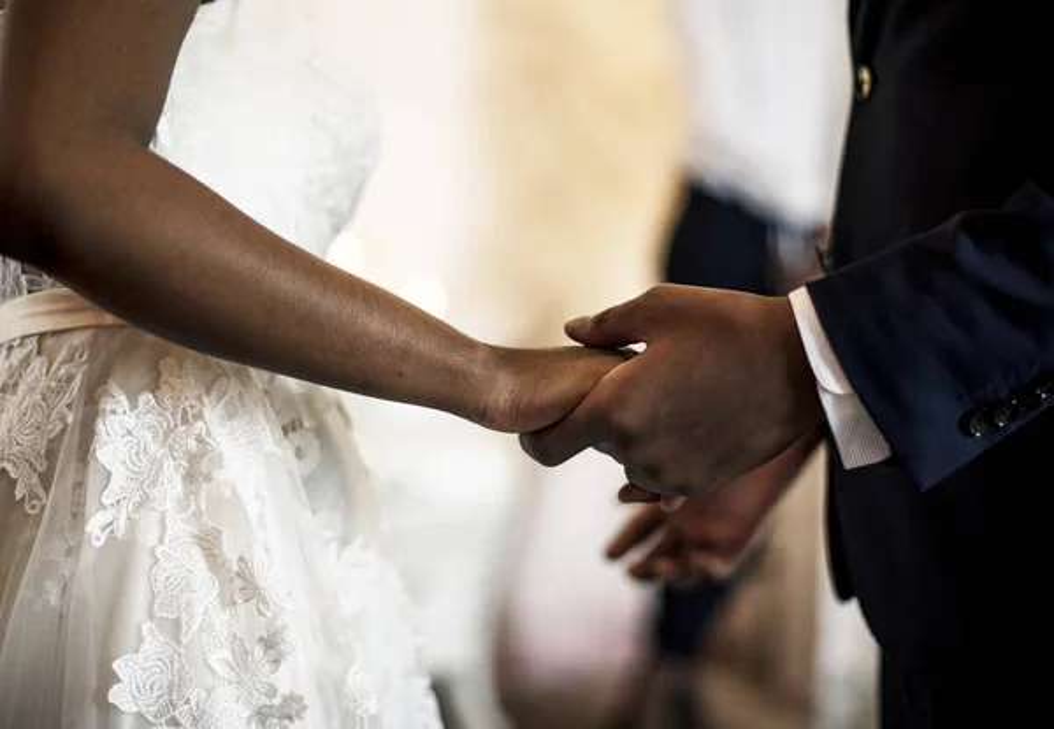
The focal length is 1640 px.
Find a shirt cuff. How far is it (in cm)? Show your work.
Location: (837, 392)
Edges: (794, 290), (870, 464)
Apparent span = √((870 - 794)² + (464 - 290)²) = 190 px
True span ≈ 9.8 cm
Depth = focal length × true span / apparent span = 1640 × 9.8 / 190 = 84.6 cm
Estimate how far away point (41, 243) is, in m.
0.734
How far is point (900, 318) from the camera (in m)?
0.827
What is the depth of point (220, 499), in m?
0.811
